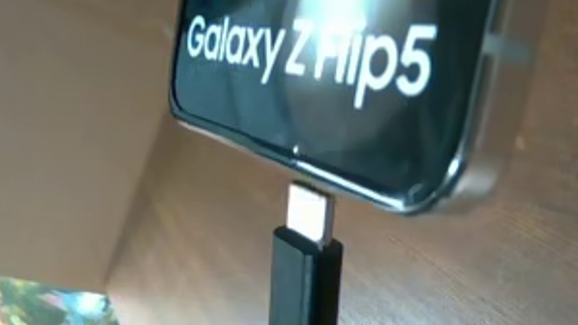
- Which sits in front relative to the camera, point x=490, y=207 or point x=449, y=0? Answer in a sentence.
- Of point x=449, y=0 and point x=490, y=207, the one nearer the lens is point x=449, y=0.
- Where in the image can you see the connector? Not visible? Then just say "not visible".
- x=308, y=281
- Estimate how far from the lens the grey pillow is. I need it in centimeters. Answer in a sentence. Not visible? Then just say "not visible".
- not visible
